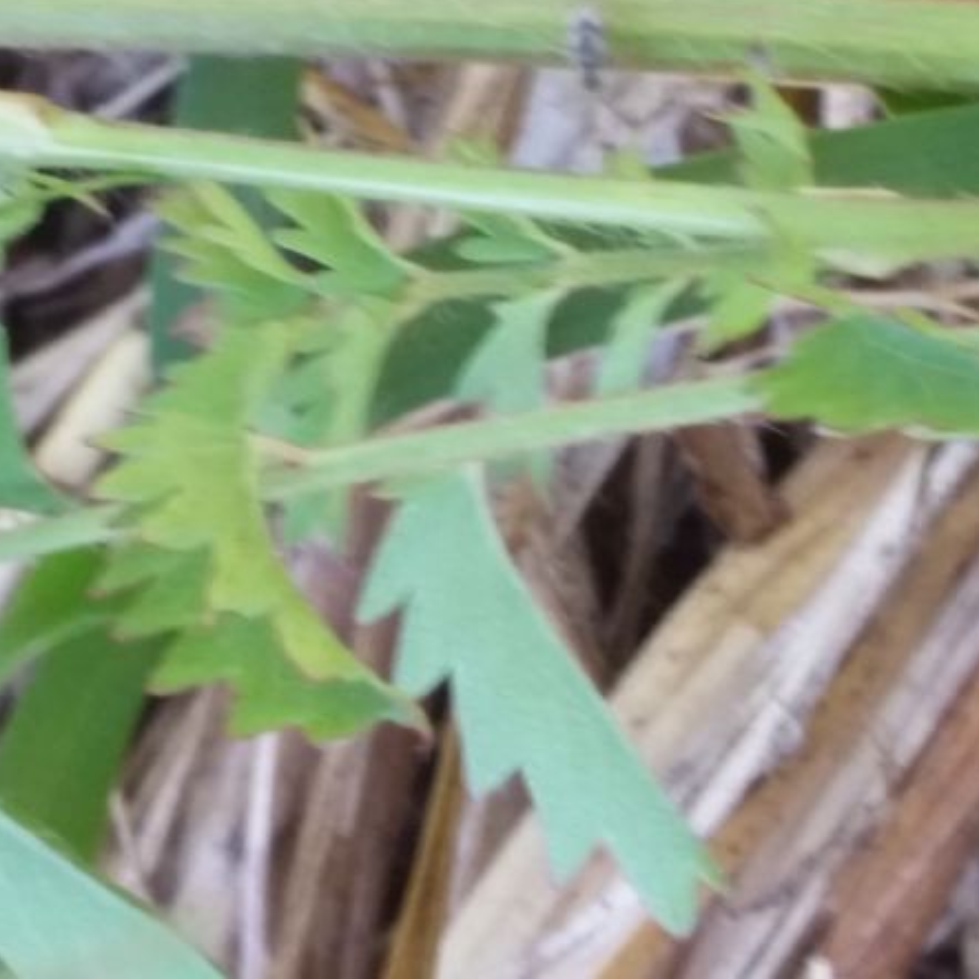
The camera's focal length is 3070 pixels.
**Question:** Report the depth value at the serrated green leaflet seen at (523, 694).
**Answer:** Approx. 15.0 cm.

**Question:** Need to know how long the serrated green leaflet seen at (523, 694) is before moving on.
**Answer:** Approx. 2.6 cm.

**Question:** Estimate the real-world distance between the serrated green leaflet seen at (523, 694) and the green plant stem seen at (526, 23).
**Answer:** Approx. 3.4 cm.

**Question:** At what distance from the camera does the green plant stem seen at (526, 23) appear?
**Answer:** Approx. 15.7 cm.

